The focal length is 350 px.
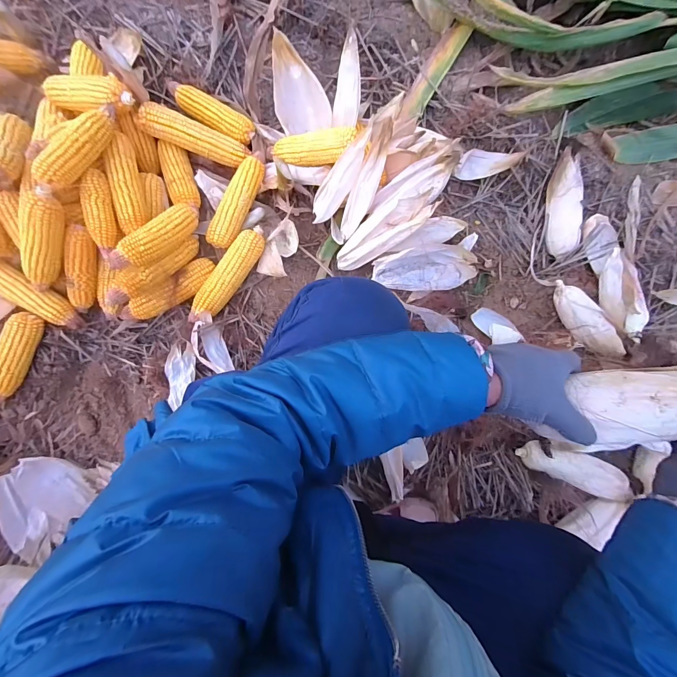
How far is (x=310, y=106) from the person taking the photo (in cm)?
69.4

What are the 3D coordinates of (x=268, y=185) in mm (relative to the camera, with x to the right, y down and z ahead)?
(-148, -324, 728)

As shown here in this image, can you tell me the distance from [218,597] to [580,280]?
2.839 ft

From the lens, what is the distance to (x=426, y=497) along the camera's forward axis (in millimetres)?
708

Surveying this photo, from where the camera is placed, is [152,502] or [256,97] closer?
[152,502]

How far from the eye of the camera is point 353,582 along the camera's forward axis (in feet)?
0.638

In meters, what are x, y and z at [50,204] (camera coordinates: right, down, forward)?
(-0.466, -0.217, 0.549)

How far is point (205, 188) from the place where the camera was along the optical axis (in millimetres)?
701

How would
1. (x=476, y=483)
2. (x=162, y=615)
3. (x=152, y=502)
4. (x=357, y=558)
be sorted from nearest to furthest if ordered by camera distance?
(x=162, y=615) < (x=152, y=502) < (x=357, y=558) < (x=476, y=483)

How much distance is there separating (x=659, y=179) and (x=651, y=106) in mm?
208

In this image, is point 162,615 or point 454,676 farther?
point 454,676

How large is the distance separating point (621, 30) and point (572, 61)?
9.5 centimetres

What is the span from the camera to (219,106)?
2.312 ft

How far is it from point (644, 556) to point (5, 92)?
123.1 cm

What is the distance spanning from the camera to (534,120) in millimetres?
773

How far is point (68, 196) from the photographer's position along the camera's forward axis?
0.585 m

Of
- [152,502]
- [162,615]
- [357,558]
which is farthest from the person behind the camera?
[357,558]

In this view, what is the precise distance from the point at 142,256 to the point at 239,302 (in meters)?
0.196

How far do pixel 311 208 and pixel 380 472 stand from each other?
0.562m

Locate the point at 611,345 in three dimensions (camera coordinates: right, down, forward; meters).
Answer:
(0.536, 0.012, 0.704)

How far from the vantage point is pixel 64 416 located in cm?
69.6

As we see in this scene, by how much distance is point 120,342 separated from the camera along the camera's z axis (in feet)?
2.260
